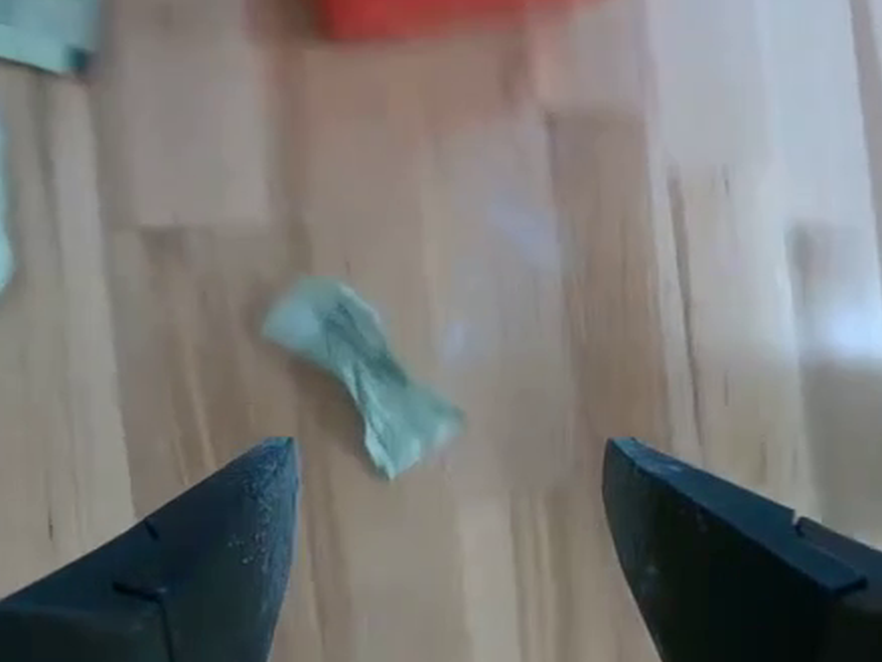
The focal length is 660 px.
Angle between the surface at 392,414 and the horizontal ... 16°
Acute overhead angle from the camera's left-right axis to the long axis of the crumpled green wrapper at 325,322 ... 50°
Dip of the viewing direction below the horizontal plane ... 70°
